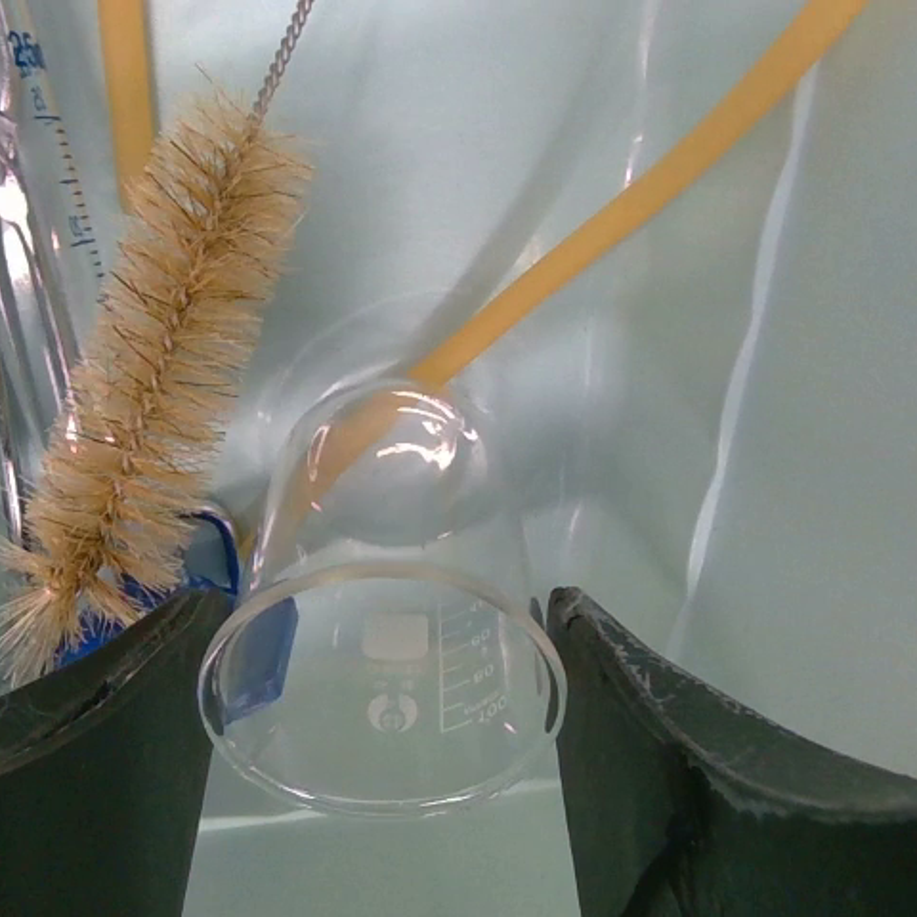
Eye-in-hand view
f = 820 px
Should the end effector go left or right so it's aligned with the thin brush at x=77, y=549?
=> left
